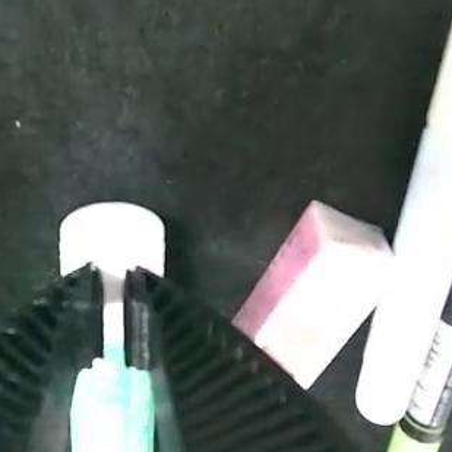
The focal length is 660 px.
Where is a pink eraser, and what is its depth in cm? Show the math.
Location: (318, 290)
Edges: (272, 262), (361, 321)
Apparent span = √((361 - 272)² + (321 - 262)²) = 107 px
Real span ≈ 2.1 cm
Depth = focal length · real span / apparent span = 660 · 2.1 / 107 = 13.0 cm
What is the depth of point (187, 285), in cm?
14.4
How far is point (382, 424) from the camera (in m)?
0.164
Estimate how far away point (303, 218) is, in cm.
13.3
